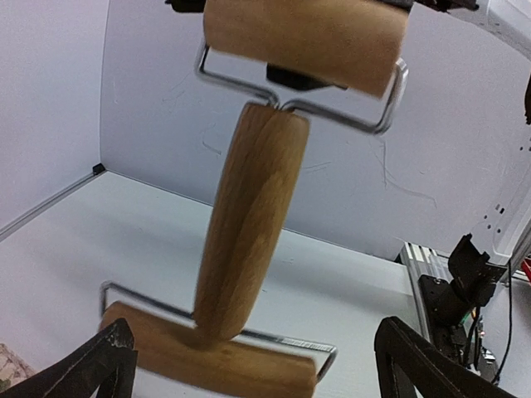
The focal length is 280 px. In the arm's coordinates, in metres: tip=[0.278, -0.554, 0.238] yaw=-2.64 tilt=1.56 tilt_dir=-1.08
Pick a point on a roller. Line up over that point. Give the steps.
Roller: pixel (340, 41)
Where the gripper would land: (248, 365)
Error right in the picture ≈ 0.003 m
Error up in the picture ≈ 0.020 m
Picture right, in the arm's axes = (cos(yaw), sin(yaw)) = (cos(-2.64), sin(-2.64)) = (-0.877, -0.481)
Picture up, in the arm's axes = (-sin(yaw), cos(yaw)) = (0.481, -0.877)
Move = error right * picture right + error up * picture up = 0.003 * (-0.877, -0.481) + 0.020 * (0.481, -0.877) = (0.007, -0.019) m
Target = tip + move = (0.278, -0.554) + (0.007, -0.019) = (0.285, -0.573) m
Length of the move = sqrt(0.007^2 + (-0.019)^2) = 0.02025 m
Lined up to begin with (within 0.02 m)? 0.02025 >= 0.02, so no
